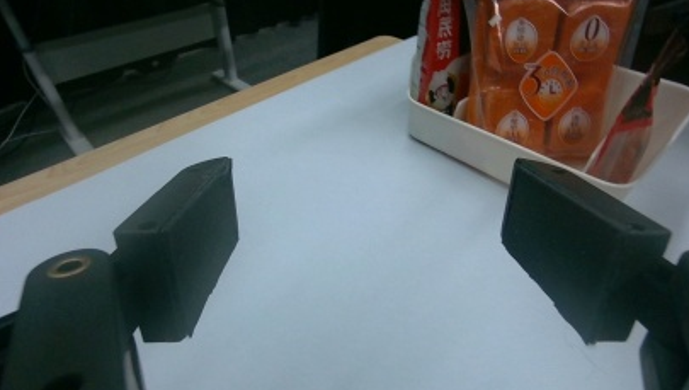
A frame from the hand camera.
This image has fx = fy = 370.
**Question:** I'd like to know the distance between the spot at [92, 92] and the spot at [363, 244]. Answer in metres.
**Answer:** Roughly 2.085 m.

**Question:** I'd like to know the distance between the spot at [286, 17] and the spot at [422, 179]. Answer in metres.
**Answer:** Roughly 2.569 m.

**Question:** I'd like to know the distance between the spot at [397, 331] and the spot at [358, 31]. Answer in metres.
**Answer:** Roughly 1.512 m.

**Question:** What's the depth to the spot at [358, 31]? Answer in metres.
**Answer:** Roughly 1.547 m.

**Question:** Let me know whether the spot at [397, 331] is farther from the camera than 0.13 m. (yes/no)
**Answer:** Yes.

